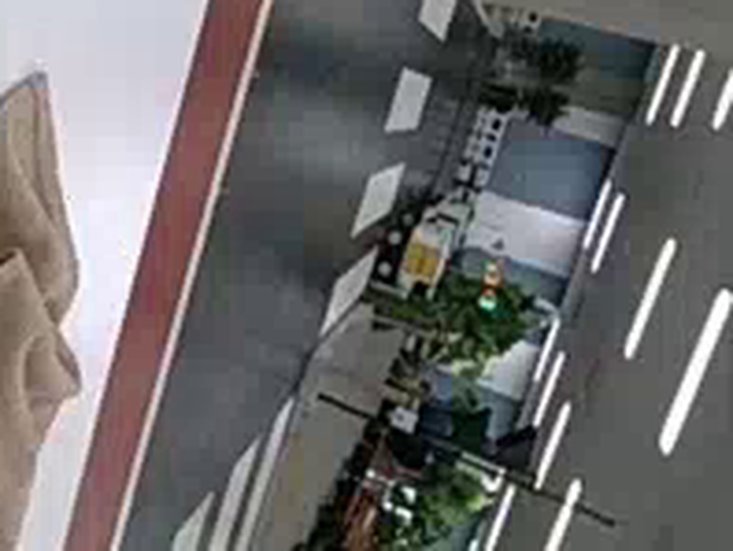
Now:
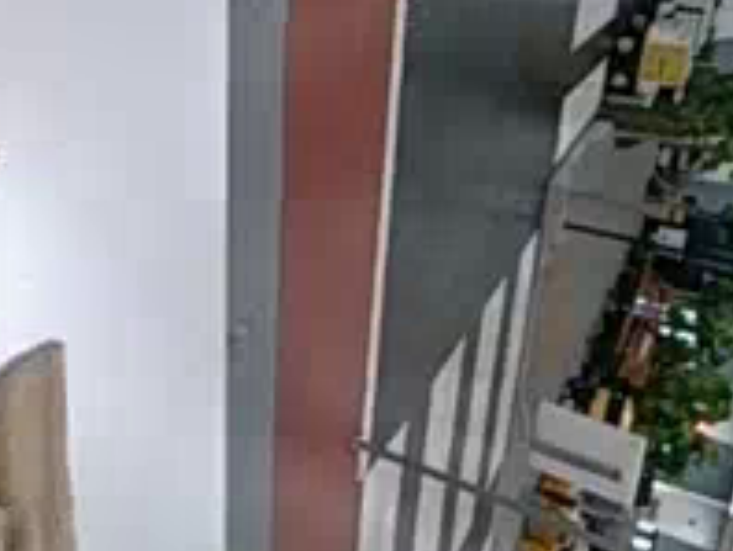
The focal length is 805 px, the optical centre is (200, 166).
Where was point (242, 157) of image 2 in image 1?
hidden
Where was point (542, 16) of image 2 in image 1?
[332, 200]
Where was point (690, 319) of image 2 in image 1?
[409, 497]
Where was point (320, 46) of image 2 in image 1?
hidden
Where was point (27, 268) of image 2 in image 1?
out of view
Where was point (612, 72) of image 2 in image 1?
[380, 260]
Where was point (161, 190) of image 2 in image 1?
hidden
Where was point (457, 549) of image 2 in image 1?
out of view
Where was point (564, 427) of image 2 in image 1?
out of view
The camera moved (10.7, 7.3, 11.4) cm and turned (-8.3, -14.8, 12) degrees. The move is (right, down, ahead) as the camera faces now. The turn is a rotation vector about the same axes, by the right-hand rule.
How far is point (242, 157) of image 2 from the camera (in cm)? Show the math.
Match in image 1: hidden, so can't triangulate
Estimated depth ≈ 223.6 cm
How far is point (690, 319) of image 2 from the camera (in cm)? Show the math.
Match in image 1: (409, 497)
Lens distortion: small
With the camera's turn undone = (409, 497) rotated by (8.3, 14.8, -12) degrees = (695, 322)
Parallax in x = 695 - 690 = 5 px, too small to triangulate
Estimated depth ≈ 1082.0 cm
